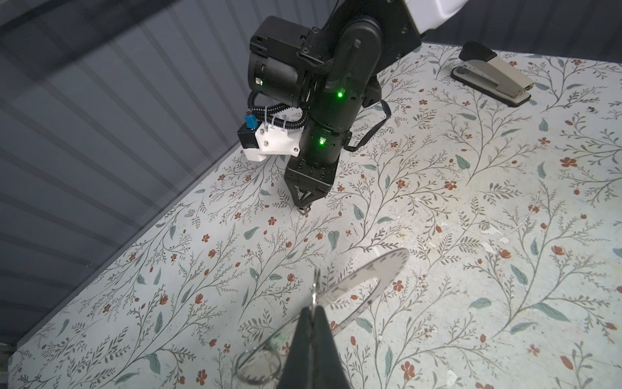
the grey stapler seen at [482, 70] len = 0.138 m
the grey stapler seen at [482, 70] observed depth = 0.430 m
